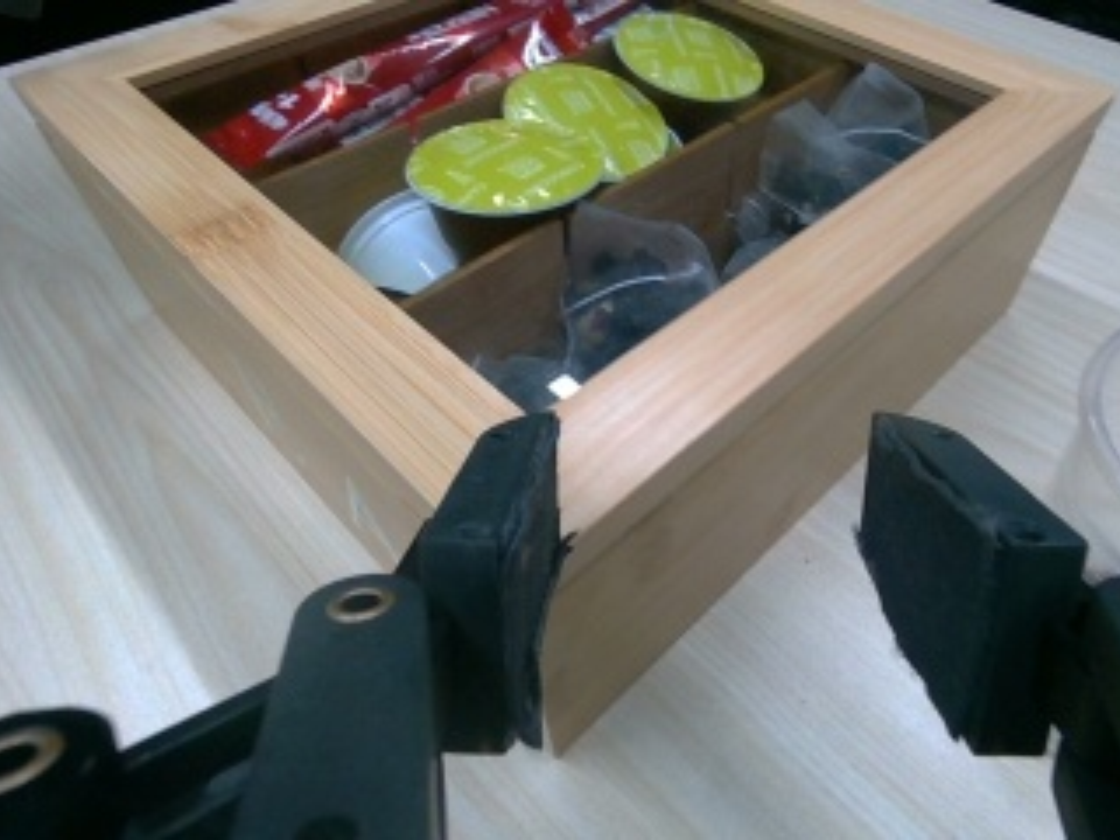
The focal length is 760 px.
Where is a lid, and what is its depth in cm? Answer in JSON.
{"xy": [502, 166], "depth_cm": 19.9}
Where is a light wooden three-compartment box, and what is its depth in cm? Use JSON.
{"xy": [715, 428], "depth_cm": 13.9}
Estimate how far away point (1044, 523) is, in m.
0.070
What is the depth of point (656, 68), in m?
0.252
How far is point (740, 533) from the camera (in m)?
0.189
